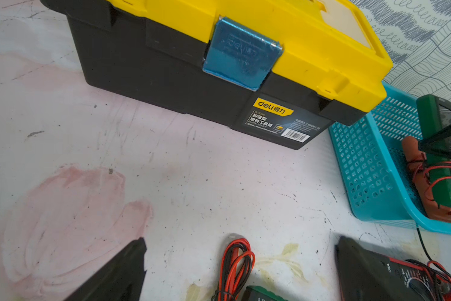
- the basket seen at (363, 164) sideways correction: 7 in right
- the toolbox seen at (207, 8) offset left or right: 1 in left
